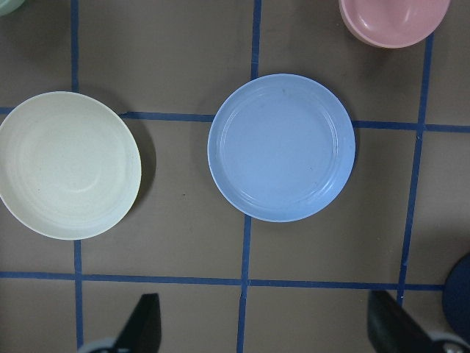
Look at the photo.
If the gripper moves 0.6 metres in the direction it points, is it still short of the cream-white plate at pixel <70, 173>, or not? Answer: no
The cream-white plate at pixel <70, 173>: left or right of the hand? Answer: left
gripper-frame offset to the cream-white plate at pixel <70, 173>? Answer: left by 0.248 metres / up by 0.033 metres / forward by 0.326 metres
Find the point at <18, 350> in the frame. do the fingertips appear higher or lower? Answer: higher
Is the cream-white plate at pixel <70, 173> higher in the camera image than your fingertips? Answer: yes
